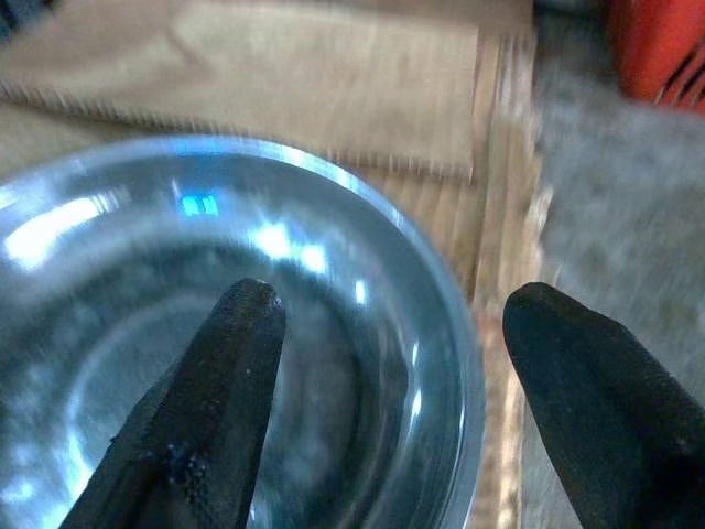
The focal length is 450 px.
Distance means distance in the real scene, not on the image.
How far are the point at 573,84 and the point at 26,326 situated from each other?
1.024ft

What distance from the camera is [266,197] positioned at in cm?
16.4

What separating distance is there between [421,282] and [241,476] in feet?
0.283

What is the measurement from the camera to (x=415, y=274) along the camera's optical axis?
0.142m

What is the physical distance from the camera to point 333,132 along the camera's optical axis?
216 mm

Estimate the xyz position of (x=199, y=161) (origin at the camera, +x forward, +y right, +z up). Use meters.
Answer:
(0.159, -0.055, 0.035)

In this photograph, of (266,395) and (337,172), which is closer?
(266,395)

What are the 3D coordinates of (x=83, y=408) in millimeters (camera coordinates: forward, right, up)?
(139, -84, -47)

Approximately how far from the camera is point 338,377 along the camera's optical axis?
5.83 inches

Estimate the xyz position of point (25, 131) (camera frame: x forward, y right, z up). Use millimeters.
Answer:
(205, -150, 59)

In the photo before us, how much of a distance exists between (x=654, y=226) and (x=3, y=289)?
0.886 ft

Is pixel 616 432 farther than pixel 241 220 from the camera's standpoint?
No

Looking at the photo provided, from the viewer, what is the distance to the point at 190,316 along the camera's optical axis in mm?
160

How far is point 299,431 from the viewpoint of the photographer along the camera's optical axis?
0.463 ft

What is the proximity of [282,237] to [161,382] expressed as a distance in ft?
0.340

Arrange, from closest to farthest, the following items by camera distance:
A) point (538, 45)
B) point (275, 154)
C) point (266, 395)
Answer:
1. point (266, 395)
2. point (275, 154)
3. point (538, 45)

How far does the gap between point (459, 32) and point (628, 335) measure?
28.2cm

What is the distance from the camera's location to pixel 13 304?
0.145 meters

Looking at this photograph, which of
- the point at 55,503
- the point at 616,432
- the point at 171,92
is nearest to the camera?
the point at 616,432

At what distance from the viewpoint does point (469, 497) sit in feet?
0.333

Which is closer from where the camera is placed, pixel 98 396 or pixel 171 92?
pixel 98 396

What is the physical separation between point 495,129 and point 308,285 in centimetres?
13.6

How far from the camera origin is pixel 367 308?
0.153m
